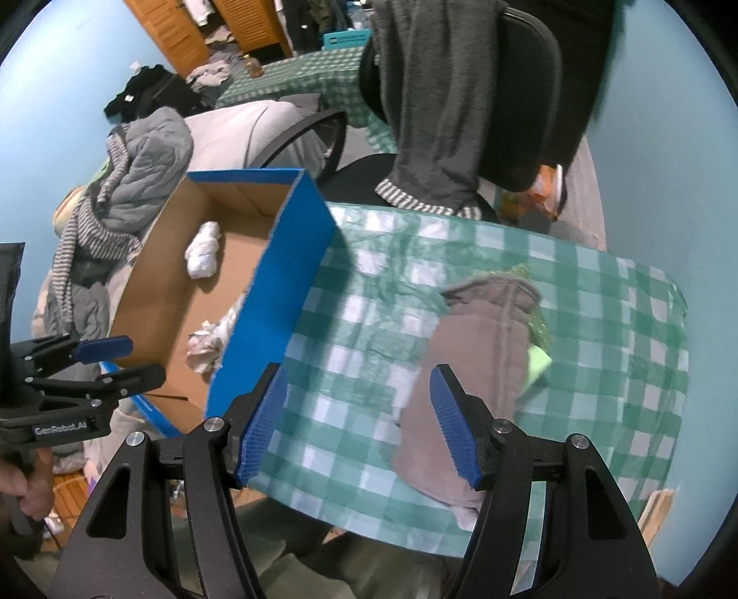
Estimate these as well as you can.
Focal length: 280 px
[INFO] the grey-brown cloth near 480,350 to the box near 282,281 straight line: 196 mm
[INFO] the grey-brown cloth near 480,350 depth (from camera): 207 mm
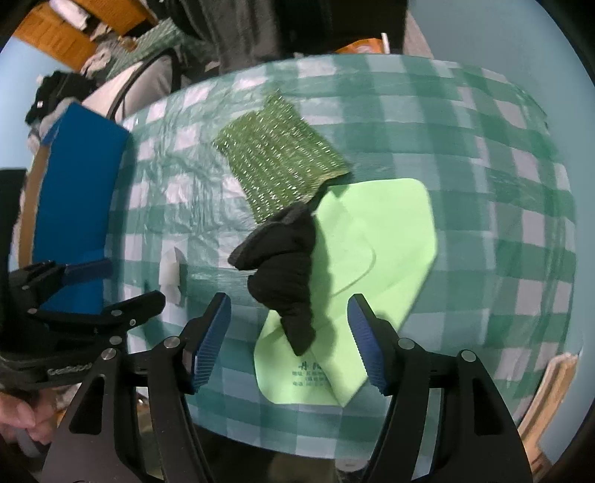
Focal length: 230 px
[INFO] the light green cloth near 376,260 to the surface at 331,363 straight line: 81 mm
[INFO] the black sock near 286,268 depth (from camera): 135 mm
